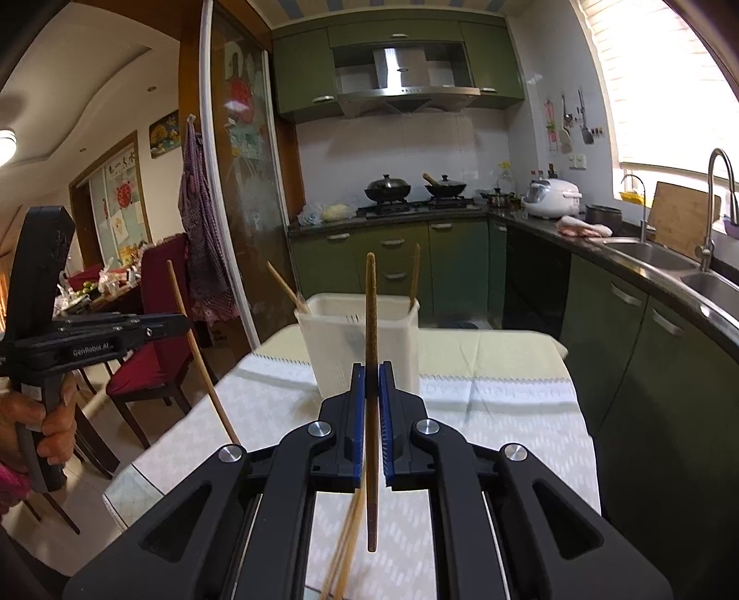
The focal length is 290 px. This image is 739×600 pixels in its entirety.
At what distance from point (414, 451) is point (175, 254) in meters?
1.363

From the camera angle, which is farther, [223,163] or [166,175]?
[166,175]

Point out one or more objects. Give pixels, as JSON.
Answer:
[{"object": "darker brown chopstick", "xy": [371, 314]}]

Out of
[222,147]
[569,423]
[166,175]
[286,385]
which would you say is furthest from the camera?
[166,175]

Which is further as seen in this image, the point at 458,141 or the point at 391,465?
the point at 458,141

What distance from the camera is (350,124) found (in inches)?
75.00

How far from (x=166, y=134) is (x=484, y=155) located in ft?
9.621

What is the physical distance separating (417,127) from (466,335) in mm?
1999

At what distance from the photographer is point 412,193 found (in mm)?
2089

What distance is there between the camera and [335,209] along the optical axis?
1.893 meters

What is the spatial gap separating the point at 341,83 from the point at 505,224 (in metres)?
1.642

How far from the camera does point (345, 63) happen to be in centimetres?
160.9

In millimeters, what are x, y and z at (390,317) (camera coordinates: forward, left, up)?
(347, -28, -15)

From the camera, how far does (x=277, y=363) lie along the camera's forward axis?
1.743ft

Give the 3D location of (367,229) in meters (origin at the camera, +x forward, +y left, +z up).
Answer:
(1.719, 0.000, 0.470)

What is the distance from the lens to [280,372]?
0.502 m

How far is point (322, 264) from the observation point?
71.80 inches

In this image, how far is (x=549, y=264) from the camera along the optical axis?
0.992 metres
